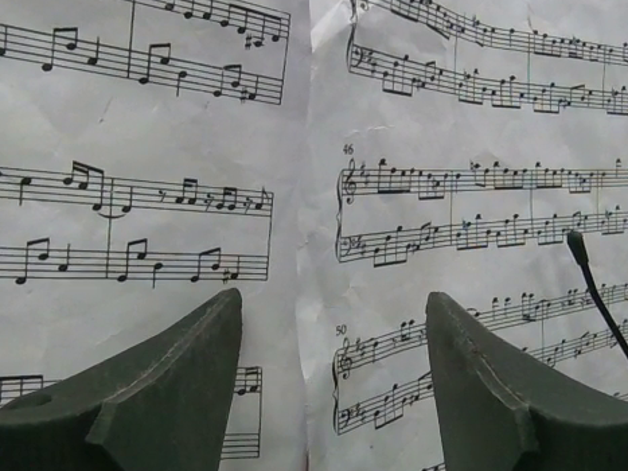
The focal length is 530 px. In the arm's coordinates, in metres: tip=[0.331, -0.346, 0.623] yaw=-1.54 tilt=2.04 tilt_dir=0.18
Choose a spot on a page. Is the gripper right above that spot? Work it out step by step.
Page: at (503, 78)
Where the gripper would land: (315, 358)
Gap right in the image ≈ 0.044 m
Gap up in the image ≈ 0.075 m
Image right, in the arm's axes = (cos(yaw), sin(yaw)) = (cos(-1.54), sin(-1.54)) = (0.031, -1.000)
Image up, in the arm's axes = (-sin(yaw), cos(yaw)) = (1.000, 0.031)
Move = gap right · image right + gap up · image up = 0.044 · (0.031, -1.000) + 0.075 · (1.000, 0.031) = (0.076, -0.042) m
Goal = tip + move = (0.331, -0.346) + (0.076, -0.042) = (0.407, -0.388) m
Distance to move = √(0.076² + (-0.042)²) = 0.087 m
Lined up (within 0.02 m)? 0.087 ≥ 0.02, so no
